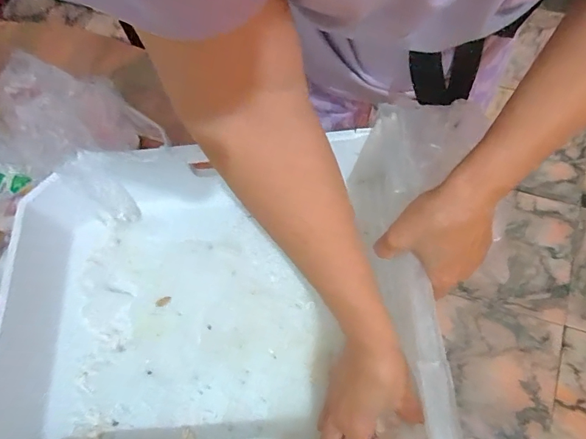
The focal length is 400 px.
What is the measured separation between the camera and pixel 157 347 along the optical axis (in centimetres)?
47.0

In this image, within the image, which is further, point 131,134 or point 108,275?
point 131,134

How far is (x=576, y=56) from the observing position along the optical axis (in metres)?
0.25

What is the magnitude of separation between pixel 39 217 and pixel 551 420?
1.22 meters

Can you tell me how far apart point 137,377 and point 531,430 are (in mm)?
1041

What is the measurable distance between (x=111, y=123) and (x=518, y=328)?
3.679 ft

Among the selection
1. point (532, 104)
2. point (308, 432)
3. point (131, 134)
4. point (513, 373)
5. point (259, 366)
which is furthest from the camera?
point (513, 373)

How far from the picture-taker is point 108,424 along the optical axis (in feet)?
1.45

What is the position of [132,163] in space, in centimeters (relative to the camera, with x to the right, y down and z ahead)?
(-17.6, -6.0, 47.0)

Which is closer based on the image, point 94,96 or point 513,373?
point 94,96

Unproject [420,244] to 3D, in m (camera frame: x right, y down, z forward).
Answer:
(0.107, 0.022, 0.321)

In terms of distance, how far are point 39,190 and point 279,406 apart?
0.35 m

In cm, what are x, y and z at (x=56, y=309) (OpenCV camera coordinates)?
(-26.9, 10.6, 47.9)

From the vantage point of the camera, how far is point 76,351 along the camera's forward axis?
46.6 centimetres

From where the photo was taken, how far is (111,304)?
0.49 m

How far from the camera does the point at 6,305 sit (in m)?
0.41

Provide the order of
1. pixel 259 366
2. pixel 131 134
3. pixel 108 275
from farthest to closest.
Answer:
pixel 131 134 > pixel 108 275 > pixel 259 366

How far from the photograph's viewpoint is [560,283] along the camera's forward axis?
1100 millimetres

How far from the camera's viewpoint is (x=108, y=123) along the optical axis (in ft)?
1.76

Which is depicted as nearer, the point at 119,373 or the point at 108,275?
the point at 119,373

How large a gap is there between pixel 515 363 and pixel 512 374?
0.03m

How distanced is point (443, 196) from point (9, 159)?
50.0 cm

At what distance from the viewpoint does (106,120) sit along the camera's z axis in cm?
53.4
